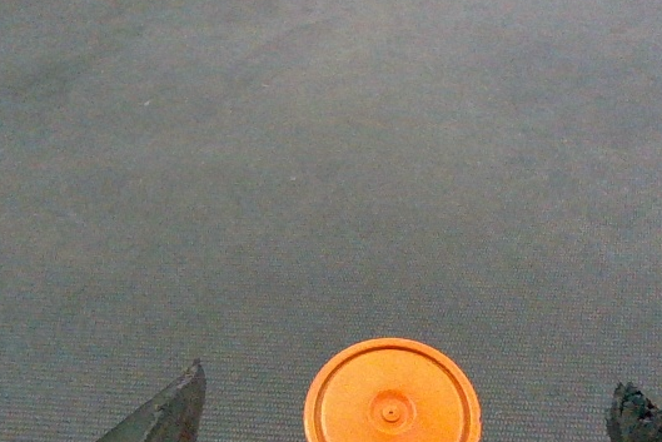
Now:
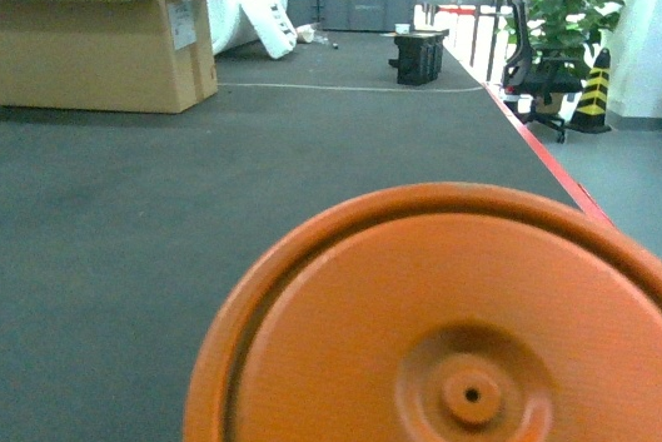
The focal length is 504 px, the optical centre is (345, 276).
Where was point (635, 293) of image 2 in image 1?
moved
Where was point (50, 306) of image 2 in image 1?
[5, 289]
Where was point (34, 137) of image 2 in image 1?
out of view
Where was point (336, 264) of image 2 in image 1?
moved
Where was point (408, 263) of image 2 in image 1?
moved
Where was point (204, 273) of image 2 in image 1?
[263, 209]
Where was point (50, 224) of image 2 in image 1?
[9, 129]
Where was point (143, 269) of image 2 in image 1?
[159, 206]
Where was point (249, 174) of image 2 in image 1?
[301, 30]
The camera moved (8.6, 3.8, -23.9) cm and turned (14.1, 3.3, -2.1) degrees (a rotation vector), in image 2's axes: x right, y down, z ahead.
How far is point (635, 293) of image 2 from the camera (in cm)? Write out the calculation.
Same point in image 1: it moved, so can't triangulate
Depth by eye ≈ 8.8 cm
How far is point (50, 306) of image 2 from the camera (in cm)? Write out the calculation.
Same point in image 1: (5, 289)
Lens distortion: small
With the camera's turn undone = (5, 289) rotated by (-14.1, -3.3, 2.1) degrees = (-55, 406)
Disparity in x = -55 - 50 = -105 px
Pixels from centre = -55 - 345 = -400 px
Depth = (focal length * move right - pixels from centre * move ahead) / disparity = (504 * 8.6 - (-400) * (-23.9)) / (-105) = (4334.4 - 9560) / (-105) = -5225.6 / (-105) = 49.8 cm
